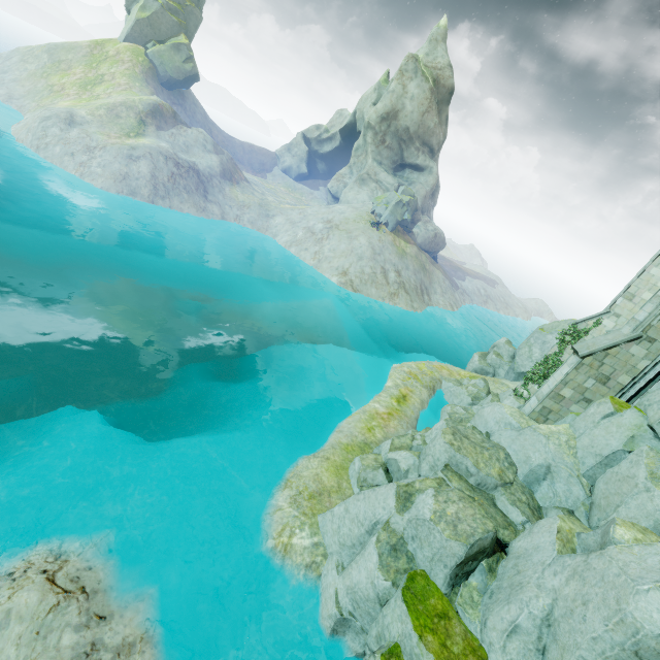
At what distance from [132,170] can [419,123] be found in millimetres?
38790

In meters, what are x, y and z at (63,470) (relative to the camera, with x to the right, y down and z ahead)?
(-8.72, 4.61, 10.80)

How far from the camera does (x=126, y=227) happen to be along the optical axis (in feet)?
99.3

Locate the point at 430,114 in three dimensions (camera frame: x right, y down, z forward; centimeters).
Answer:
(1469, -3142, 4822)

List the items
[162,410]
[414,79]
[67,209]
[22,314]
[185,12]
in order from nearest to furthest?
[162,410] → [22,314] → [67,209] → [414,79] → [185,12]

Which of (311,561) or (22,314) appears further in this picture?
(22,314)

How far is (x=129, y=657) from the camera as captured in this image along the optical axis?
24.8 feet

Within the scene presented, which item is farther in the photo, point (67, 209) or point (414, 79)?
point (414, 79)

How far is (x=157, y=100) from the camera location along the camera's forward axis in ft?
128

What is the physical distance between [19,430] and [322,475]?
39.5 feet

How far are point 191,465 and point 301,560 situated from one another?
534 centimetres

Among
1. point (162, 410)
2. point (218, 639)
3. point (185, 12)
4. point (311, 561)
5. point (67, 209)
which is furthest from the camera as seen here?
point (185, 12)

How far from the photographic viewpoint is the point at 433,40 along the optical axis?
153 ft

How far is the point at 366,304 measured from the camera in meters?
37.4

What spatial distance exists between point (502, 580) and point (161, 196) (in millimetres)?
39234

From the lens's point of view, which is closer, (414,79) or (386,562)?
(386,562)

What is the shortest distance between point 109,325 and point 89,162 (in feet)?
57.5

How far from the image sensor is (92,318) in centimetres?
2591

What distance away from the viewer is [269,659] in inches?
366

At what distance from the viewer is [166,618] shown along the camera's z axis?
8.94 metres

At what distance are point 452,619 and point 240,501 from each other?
25.1 ft

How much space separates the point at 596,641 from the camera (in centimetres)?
645

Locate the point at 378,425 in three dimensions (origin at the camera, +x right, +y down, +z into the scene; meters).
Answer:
(2.74, 5.33, 18.45)
